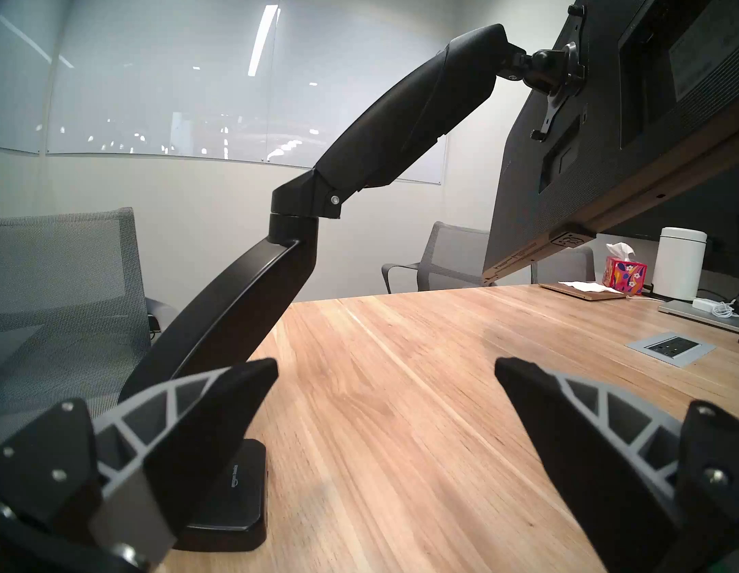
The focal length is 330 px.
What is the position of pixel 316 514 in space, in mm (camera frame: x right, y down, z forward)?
(-42, 175, 242)

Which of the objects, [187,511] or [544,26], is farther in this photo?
[544,26]

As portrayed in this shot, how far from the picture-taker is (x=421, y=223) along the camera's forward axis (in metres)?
2.857

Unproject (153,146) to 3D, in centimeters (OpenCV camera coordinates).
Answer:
(-139.2, -88.7, 197.4)

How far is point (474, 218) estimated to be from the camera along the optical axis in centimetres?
261.8

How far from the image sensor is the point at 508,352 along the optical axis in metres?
0.553

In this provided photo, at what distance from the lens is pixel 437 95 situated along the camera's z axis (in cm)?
29.0

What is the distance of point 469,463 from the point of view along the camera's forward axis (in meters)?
0.302

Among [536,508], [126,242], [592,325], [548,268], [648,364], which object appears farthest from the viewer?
[548,268]

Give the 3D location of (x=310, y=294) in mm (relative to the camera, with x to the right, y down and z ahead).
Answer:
(-466, 64, 2619)

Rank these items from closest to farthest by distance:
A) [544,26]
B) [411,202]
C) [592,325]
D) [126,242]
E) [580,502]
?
1. [580,502]
2. [592,325]
3. [126,242]
4. [544,26]
5. [411,202]

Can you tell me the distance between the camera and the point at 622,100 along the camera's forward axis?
0.634 feet

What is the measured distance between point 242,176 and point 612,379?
234.5 centimetres

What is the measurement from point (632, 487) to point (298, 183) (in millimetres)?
292

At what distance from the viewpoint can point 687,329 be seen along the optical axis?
70.8 cm

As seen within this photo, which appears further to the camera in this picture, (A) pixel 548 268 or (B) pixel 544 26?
(B) pixel 544 26

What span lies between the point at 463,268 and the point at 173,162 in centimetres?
194.0

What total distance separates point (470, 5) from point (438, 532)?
3.402 m

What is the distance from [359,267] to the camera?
8.954 feet

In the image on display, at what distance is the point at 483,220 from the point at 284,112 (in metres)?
1.682

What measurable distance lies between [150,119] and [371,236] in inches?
68.96

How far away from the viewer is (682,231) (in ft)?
3.184

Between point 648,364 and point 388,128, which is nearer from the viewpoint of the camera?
point 388,128
